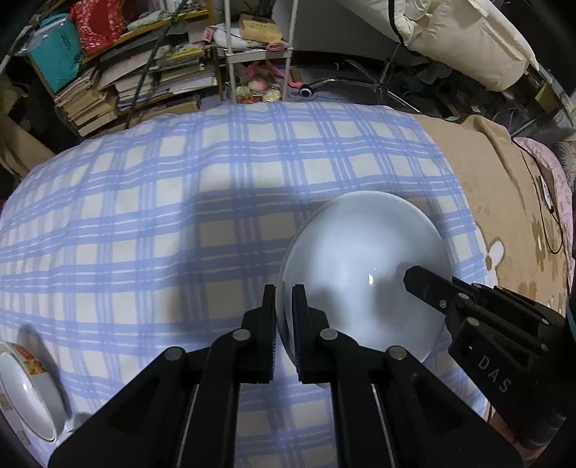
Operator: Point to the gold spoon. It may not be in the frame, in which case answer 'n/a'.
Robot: n/a
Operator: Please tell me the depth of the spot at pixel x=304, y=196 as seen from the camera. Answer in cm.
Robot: 20.0cm
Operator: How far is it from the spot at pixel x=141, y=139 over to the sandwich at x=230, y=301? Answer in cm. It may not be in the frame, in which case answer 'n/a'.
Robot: n/a
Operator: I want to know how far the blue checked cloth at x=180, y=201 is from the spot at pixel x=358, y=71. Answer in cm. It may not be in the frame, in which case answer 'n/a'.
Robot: 118.8cm
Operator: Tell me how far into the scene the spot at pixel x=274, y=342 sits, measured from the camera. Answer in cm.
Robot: 8.3cm
